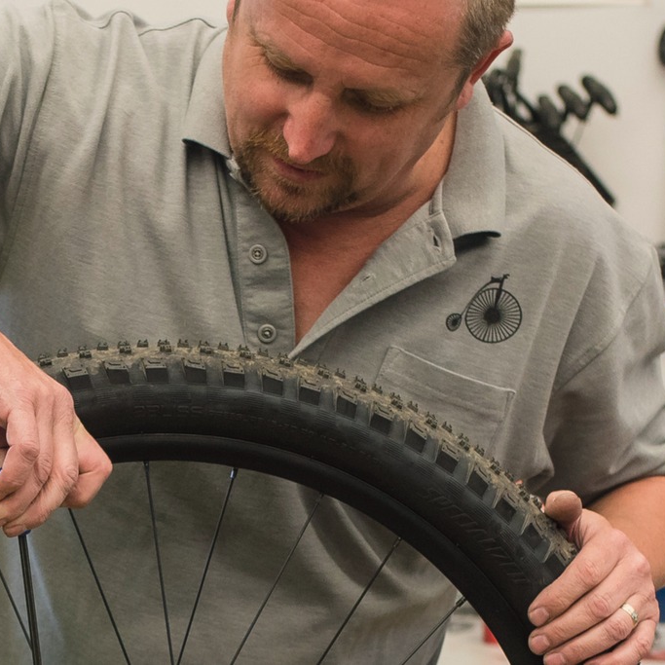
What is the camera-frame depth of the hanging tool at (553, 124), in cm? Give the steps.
Opposite edges: (483, 85), (616, 200)
True span across the line of sight ≈ 30.0 cm
Apparent span = √((616 − 483)² + (200 − 85)²) = 176 px
Focal length ≈ 1420 px
Distance from the camera = focal length × true span / apparent span = 1420 × 30.0 / 176 = 242.0 cm
